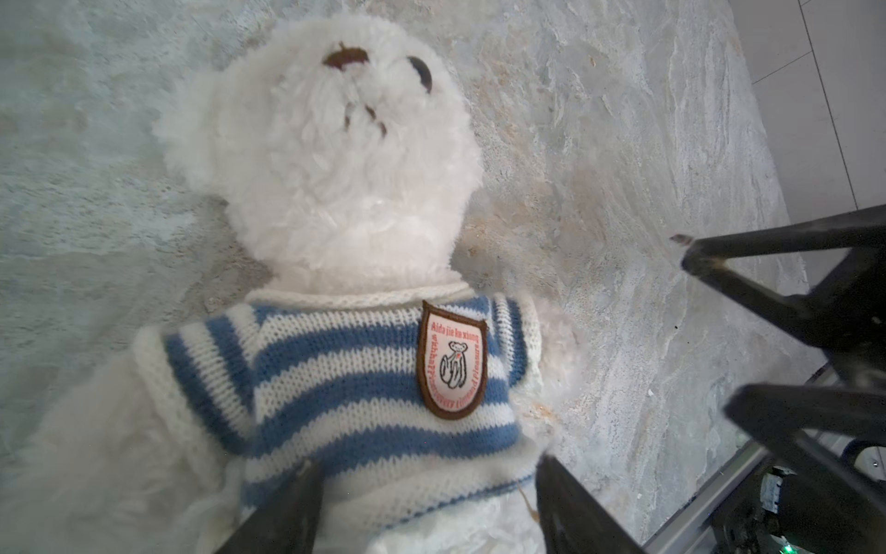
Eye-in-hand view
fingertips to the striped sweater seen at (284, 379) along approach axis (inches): 0.7
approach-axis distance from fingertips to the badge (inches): 1.2
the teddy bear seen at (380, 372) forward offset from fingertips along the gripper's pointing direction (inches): 0.9
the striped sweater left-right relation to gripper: left
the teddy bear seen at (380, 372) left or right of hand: left
